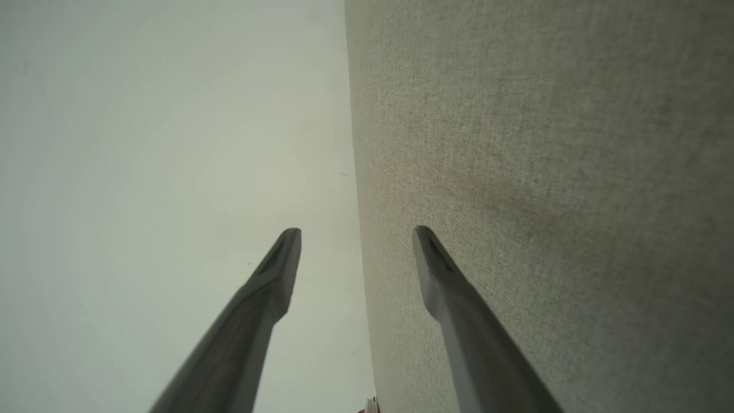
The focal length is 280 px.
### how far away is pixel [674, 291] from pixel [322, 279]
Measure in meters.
roughly 0.667 meters

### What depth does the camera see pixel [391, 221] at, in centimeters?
roughly 23.9 centimeters

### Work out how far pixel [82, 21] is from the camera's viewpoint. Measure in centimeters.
roughly 39.4 centimeters

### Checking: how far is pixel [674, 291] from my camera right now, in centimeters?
roughly 6.5 centimeters

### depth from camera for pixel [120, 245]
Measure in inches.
roughly 21.7 inches

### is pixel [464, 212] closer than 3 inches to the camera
no

